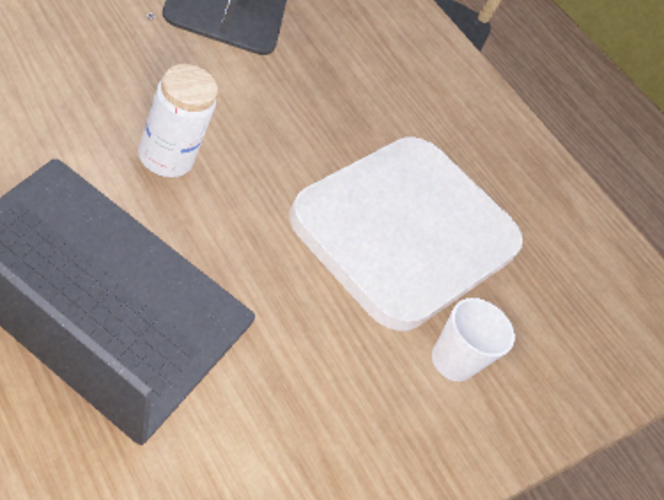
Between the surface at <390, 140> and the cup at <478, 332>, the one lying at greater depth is the surface at <390, 140>.
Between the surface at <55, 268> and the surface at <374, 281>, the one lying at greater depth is the surface at <374, 281>.
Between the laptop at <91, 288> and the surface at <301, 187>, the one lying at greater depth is the surface at <301, 187>.
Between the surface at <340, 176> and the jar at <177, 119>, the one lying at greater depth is the surface at <340, 176>.
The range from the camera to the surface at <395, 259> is 1.212 m.
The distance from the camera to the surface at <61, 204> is 1.069 m.
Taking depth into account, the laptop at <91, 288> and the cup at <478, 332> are 0.439 m apart.
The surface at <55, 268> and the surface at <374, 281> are 0.379 m apart.
